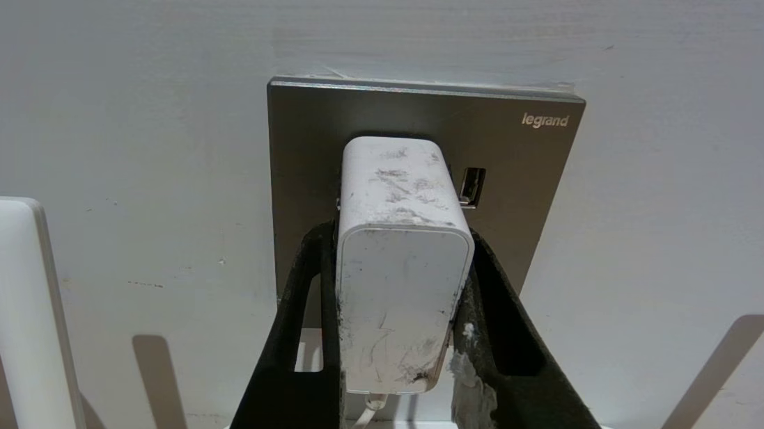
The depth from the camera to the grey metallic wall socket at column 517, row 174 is 14.3cm.
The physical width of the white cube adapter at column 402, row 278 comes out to 3.0cm.
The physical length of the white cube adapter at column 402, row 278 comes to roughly 7.2cm.
